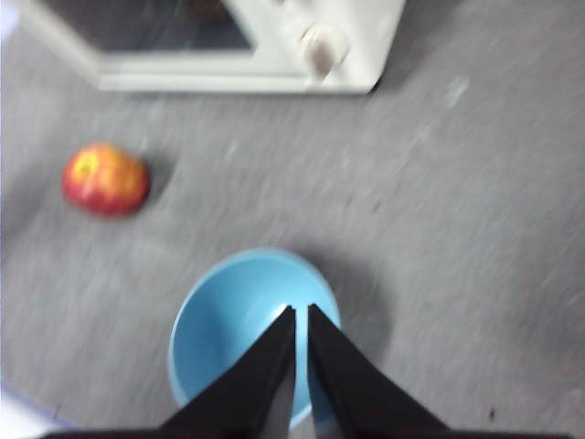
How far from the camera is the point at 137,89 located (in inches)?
19.43

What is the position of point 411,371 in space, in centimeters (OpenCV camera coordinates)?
(7.4, 10.2, 27.5)

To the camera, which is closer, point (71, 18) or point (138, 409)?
point (138, 409)

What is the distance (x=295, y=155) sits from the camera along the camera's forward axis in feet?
1.274

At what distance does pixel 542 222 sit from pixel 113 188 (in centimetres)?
35.8

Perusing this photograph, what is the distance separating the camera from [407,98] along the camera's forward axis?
371 mm

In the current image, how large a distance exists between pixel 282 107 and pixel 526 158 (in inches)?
9.03

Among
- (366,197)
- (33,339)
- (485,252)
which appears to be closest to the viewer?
(485,252)

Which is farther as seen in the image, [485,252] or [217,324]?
[217,324]

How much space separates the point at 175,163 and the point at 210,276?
7.40 inches

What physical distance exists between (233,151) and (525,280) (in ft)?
0.928

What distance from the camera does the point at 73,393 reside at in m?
0.360

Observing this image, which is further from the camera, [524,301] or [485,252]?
[485,252]

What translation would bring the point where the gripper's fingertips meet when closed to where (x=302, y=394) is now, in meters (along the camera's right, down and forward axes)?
(0.001, 0.088, 0.152)

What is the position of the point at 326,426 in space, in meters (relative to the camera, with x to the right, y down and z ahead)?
(0.006, 0.044, 0.088)

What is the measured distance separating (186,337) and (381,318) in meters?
0.140

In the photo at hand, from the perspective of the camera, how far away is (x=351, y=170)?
359 millimetres

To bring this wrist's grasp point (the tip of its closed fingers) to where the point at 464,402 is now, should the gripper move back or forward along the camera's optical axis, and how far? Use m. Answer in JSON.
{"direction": "forward", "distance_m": 0.134}

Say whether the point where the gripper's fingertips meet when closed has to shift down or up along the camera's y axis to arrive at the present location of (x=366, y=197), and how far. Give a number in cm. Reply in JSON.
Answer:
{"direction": "up", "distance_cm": 4.7}

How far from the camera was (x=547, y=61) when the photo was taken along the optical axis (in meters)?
0.337

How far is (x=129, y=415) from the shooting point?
1.092ft

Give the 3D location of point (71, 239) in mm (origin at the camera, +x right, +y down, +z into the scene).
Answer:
(-246, 23, 447)

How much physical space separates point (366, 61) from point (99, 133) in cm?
35.5

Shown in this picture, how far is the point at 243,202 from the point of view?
386mm

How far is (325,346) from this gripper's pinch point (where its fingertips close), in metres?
0.030

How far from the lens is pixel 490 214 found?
0.300 metres

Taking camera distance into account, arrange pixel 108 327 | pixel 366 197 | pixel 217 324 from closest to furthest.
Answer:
pixel 217 324, pixel 366 197, pixel 108 327
